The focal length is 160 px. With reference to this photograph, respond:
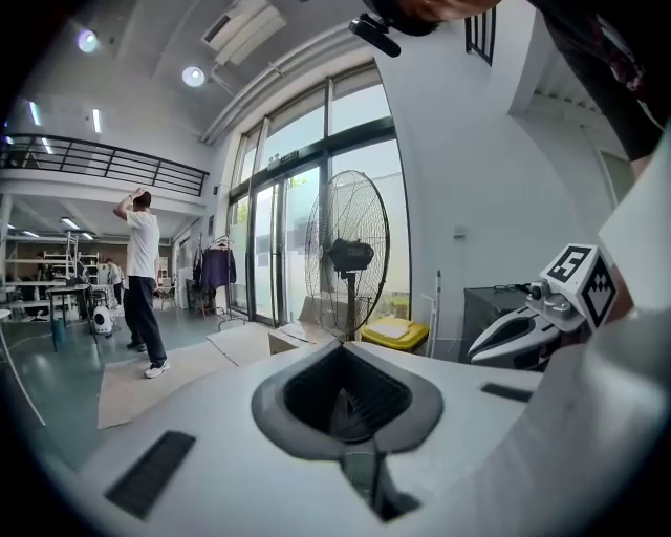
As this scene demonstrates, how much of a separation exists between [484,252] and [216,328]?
3.38 m

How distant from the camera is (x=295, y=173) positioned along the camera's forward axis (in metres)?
2.12

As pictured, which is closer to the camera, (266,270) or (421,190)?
(421,190)

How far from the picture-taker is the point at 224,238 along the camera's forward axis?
231.8cm

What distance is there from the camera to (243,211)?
277.6 cm

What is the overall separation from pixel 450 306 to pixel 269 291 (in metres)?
2.29

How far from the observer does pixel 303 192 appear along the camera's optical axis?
2.06 metres

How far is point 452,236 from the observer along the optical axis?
3.305ft

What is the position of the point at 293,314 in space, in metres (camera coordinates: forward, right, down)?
(2.143, -0.626, 0.681)

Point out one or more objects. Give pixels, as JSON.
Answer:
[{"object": "person", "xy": [143, 283]}]

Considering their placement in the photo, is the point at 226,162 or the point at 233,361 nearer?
the point at 233,361

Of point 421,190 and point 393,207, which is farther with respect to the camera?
point 393,207

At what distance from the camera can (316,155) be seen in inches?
74.62

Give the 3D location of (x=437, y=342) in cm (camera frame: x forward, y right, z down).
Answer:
(87.3, 65.1, 49.8)

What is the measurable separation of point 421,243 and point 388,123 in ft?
4.94

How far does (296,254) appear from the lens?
2081mm

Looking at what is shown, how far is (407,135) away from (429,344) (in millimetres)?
1653

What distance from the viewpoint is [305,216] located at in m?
2.02
